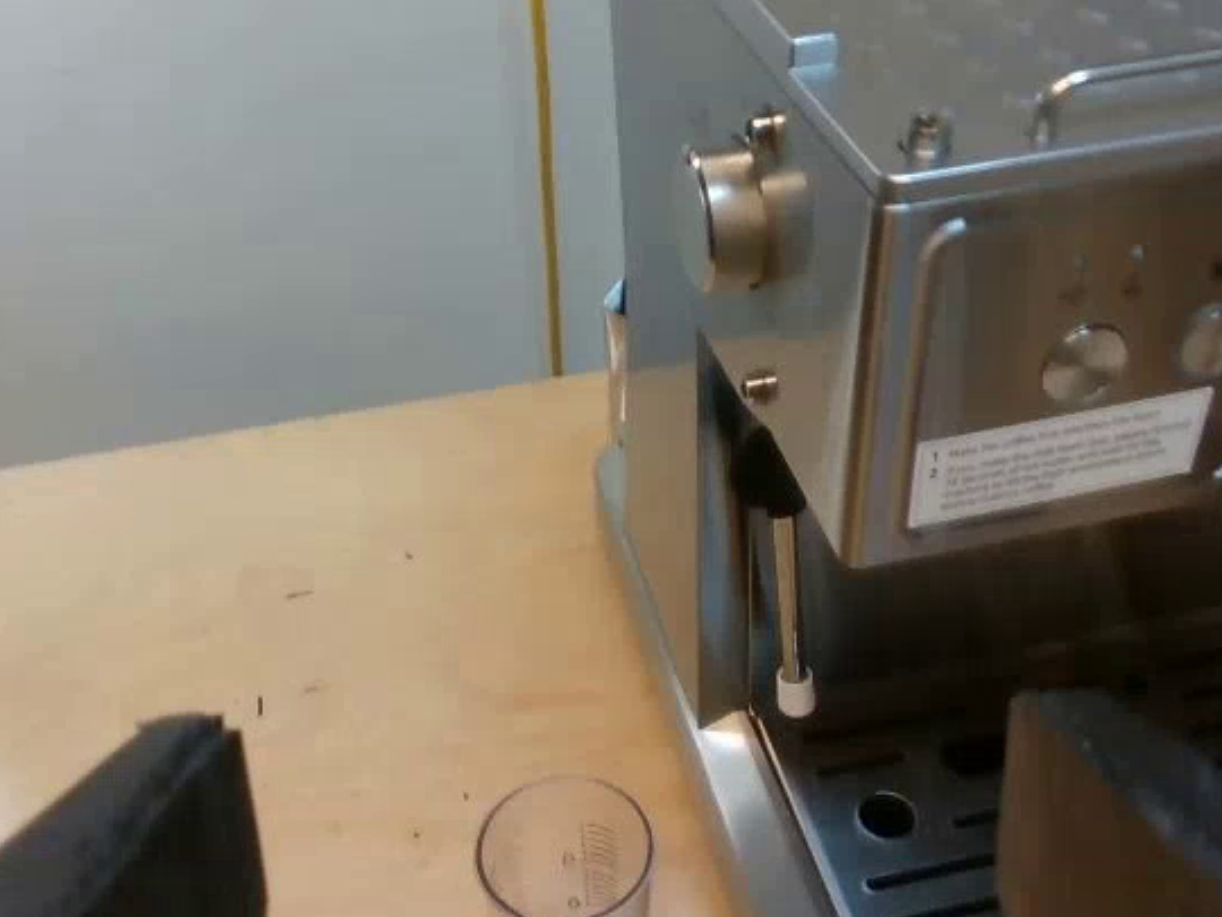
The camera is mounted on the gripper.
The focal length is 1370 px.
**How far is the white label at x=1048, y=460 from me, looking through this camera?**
about 30.5 centimeters

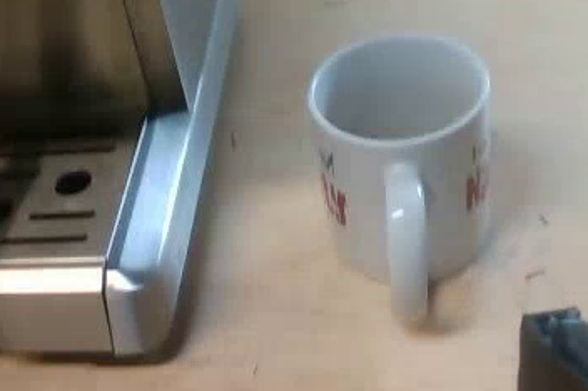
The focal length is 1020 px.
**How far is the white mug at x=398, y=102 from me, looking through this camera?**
about 51.0 centimeters

